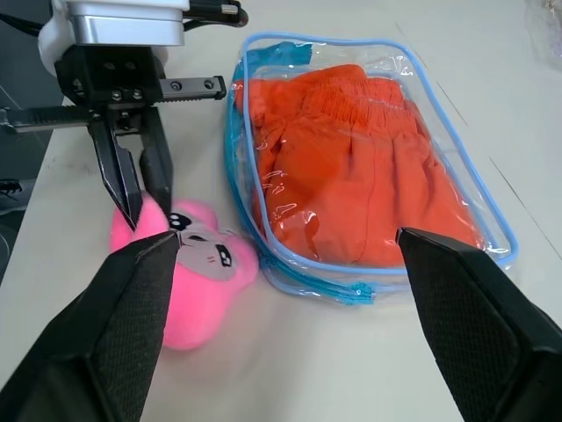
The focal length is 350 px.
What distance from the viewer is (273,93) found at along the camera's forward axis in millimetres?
311

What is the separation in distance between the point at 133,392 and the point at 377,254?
0.197m

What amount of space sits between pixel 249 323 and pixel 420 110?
0.283 metres

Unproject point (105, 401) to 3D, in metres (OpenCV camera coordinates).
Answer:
(-0.028, 0.032, 0.057)

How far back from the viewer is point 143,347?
7.2 centimetres

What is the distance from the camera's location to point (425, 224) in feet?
0.841

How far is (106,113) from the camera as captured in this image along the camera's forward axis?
18.7 cm

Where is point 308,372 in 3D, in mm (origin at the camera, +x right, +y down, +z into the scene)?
(20, 95, 203)

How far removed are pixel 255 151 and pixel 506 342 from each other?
0.748 feet

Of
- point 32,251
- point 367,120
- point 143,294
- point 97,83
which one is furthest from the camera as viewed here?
point 367,120

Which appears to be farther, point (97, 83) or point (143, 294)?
point (97, 83)

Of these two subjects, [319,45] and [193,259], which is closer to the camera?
[193,259]

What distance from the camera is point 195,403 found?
186 mm

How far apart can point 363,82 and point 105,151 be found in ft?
0.800

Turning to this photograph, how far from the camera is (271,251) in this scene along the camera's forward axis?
21.6 cm

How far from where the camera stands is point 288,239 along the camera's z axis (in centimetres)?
22.2

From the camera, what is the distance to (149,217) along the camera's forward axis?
181 millimetres

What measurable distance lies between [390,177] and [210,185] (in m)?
0.141

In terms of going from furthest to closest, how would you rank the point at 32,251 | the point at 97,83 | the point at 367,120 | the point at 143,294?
1. the point at 367,120
2. the point at 32,251
3. the point at 97,83
4. the point at 143,294

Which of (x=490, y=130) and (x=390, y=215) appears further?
(x=490, y=130)

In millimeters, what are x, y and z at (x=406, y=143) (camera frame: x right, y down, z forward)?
(111, -56, 293)

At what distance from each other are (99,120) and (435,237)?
7.05 inches

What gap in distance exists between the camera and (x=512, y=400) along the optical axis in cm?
5.8
